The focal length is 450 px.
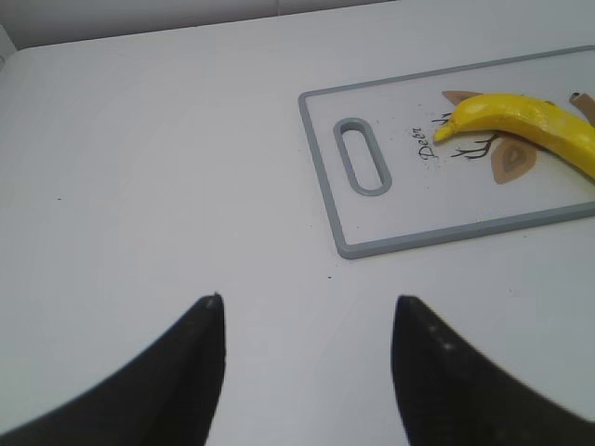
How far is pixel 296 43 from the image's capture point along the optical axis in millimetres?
602

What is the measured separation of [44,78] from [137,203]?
0.276 metres

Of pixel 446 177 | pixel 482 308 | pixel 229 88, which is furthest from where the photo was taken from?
pixel 229 88

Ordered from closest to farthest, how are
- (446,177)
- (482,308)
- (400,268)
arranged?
(482,308) < (400,268) < (446,177)

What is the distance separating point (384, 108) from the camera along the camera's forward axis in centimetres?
49.9

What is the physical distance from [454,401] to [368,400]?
263 millimetres

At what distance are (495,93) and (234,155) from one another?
0.886ft

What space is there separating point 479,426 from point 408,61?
0.544 metres

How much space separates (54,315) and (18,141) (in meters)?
0.245

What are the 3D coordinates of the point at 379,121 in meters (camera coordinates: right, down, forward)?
(0.085, -0.094, 0.486)

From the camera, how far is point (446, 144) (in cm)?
45.7

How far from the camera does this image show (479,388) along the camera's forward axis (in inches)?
3.01

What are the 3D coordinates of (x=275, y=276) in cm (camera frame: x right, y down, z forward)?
(-2.1, 5.7, 38.6)

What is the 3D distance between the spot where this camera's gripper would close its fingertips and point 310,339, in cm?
24.0

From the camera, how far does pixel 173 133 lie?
0.509 metres

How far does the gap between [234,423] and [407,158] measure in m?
0.282

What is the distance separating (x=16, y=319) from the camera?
0.380 metres

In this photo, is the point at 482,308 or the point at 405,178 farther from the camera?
the point at 405,178

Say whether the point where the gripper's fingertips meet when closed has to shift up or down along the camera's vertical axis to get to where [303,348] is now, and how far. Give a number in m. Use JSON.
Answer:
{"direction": "down", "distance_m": 0.073}

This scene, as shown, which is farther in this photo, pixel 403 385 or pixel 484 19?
pixel 484 19

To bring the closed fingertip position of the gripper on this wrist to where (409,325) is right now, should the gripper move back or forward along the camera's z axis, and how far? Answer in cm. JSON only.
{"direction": "back", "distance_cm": 1.7}

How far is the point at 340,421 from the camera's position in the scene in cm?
31.3

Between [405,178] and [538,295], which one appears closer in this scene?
[538,295]

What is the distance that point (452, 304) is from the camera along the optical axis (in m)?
0.360

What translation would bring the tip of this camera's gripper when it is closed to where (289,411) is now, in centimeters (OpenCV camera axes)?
(-0.9, 10.8, 19.9)

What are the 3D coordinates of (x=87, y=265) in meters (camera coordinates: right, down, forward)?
(-0.188, 0.049, 0.408)

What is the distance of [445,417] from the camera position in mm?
82
